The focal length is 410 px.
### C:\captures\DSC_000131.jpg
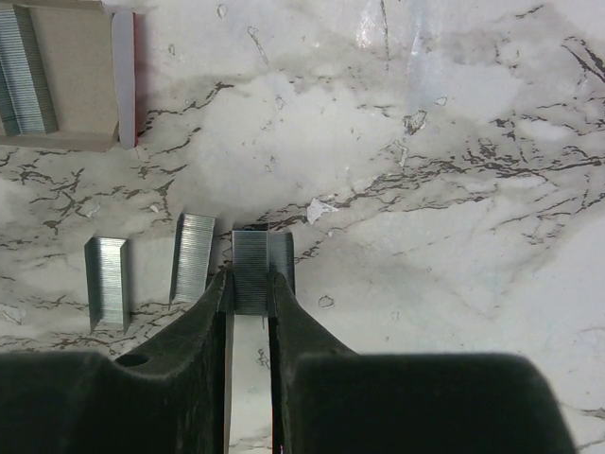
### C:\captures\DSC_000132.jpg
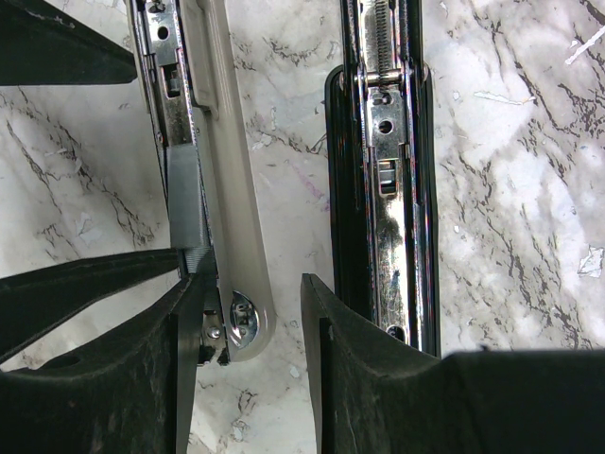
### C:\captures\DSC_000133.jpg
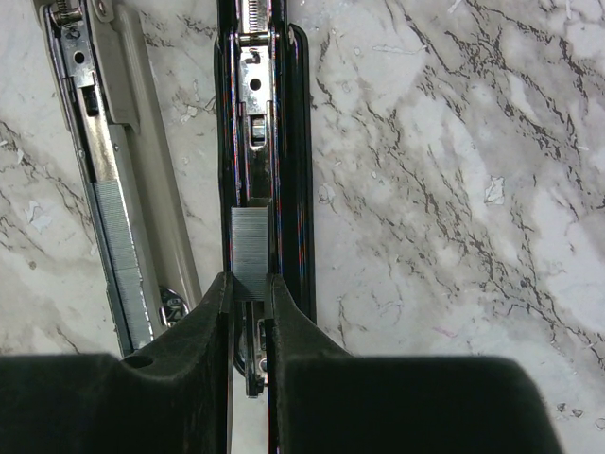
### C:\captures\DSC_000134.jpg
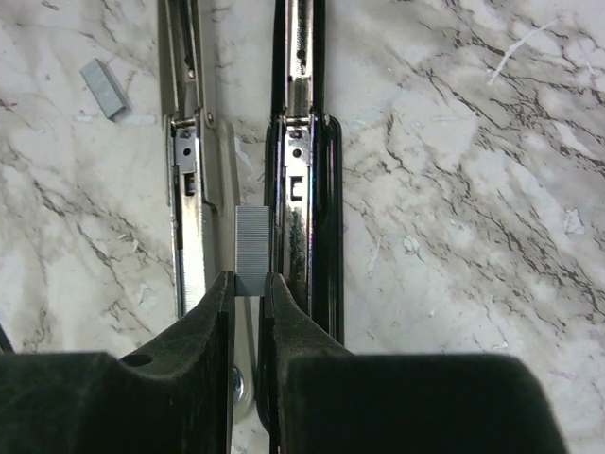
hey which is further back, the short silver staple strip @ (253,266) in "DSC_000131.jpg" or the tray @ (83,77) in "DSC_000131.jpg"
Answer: The short silver staple strip.
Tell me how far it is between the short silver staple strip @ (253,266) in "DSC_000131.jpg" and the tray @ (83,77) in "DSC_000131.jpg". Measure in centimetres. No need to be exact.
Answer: About 8 cm.
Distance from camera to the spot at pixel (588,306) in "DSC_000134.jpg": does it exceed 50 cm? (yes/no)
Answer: No.
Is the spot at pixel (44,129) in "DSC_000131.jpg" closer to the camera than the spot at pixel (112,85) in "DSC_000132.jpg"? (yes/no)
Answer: Yes.
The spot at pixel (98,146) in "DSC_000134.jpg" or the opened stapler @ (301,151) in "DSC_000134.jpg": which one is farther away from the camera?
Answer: The spot at pixel (98,146) in "DSC_000134.jpg".
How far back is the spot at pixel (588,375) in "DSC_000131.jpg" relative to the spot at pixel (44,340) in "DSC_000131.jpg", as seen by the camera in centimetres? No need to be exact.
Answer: About 3 cm.
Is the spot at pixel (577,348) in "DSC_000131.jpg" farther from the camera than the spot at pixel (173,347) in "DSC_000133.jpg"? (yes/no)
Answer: Yes.
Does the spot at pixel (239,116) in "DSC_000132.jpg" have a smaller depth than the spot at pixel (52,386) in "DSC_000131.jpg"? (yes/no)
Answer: No.
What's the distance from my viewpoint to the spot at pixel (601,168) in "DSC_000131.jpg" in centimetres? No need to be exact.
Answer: About 15 cm.
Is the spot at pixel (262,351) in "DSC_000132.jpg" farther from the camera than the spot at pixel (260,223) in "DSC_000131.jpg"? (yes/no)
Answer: Yes.
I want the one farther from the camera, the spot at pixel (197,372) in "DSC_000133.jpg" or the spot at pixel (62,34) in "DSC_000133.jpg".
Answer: The spot at pixel (62,34) in "DSC_000133.jpg".
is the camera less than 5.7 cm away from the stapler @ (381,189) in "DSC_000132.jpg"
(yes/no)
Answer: No.
